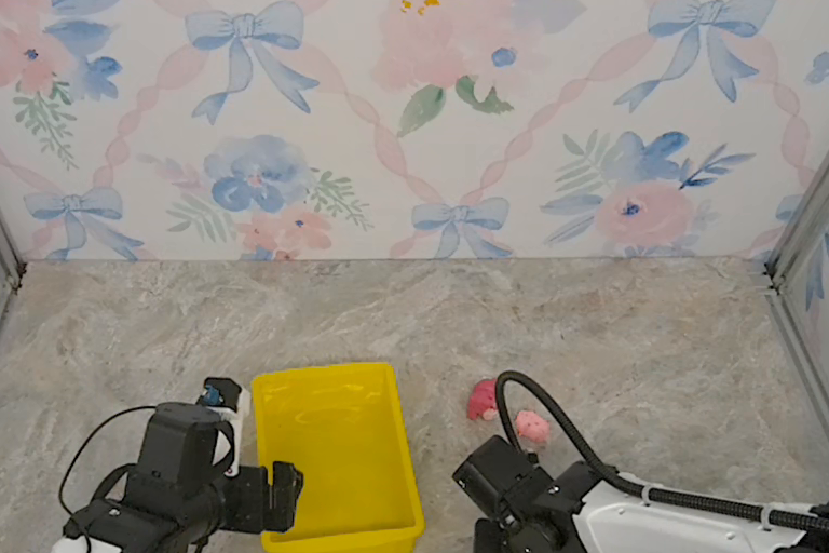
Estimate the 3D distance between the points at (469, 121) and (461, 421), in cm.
39.6
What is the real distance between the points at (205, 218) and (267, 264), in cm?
11.6
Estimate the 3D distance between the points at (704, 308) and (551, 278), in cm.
22.2
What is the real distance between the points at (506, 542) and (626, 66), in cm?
61.9
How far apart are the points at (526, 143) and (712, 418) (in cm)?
44.3
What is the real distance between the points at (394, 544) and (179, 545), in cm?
32.4
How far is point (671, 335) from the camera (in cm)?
114.6
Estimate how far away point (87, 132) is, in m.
1.085
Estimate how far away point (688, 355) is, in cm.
112.4
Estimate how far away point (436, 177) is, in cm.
114.3
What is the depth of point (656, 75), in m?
1.017
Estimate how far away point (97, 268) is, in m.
1.226
